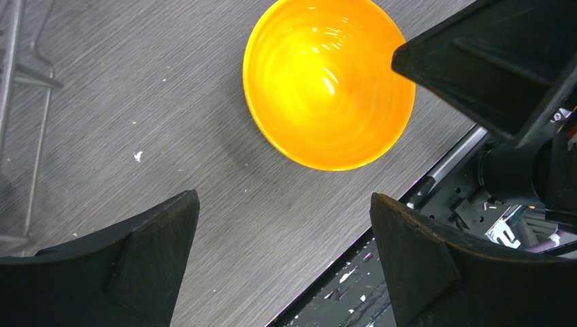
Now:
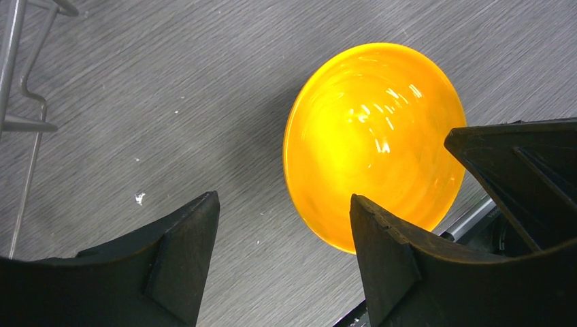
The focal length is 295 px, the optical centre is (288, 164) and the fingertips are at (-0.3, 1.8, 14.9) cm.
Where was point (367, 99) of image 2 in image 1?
[312, 41]
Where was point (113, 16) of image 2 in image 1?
[107, 5]
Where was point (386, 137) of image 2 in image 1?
[340, 71]
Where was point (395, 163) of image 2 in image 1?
[353, 94]
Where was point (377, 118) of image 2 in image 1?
[327, 56]
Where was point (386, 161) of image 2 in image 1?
[345, 94]
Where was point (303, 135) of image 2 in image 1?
[265, 88]
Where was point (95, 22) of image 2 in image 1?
[92, 11]
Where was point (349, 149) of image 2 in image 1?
[310, 90]
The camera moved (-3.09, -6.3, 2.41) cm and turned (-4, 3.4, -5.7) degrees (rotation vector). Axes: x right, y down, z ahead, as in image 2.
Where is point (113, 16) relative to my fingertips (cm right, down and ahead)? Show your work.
In image 1: (107, 5)
Lens distortion: small
With the camera's turn undone = (107, 5) rotated by (4, -3.4, 5.7) degrees = (93, -50)
Disparity in y = -50 - 16 = -66 px
Pixels from centre = -50 - 164 = -214 px
Depth = (focal length × move down - pixels from centre × move ahead) / disparity = (295 × (-6.3) - (-214) × 2.41) / (-66) = (-1858.5 - (-515.74)) / (-66) = -1342.76 / (-66) = 20.3 cm
Right of the camera ≈ -12.2 cm
Down from the camera ≈ -10.3 cm
From the fingertips = (right, down, depth) - fingertips = (-12.2, -10.3, 20.3) - (-0.3, 1.8, 14.9) = (-11.9, -12.1, 5.4) cm
If I closed now, would that point be between the fingertips? no
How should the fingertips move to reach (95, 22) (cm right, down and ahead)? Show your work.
In image 1: (92, 11)
Lens distortion: small
With the camera's turn undone = (92, 11) rotated by (4, -3.4, 5.7) degrees = (75, -45)
Disparity in y = -45 - 22 = -67 px
Pixels from centre = -45 - 164 = -209 px
Depth = (focal length × move down - pixels from centre × move ahead) / disparity = (295 × (-6.3) - (-209) × 2.41) / (-67) = (-1858.5 - (-503.69)) / (-67) = -1354.81 / (-67) = 20.2 cm
Right of the camera ≈ -13.4 cm
Down from the camera ≈ -9.9 cm
From the fingertips = (right, down, depth) - fingertips = (-13.4, -9.9, 20.2) - (-0.3, 1.8, 14.9) = (-13.1, -11.7, 5.3) cm
If I closed now, would that point be between the fingertips? no
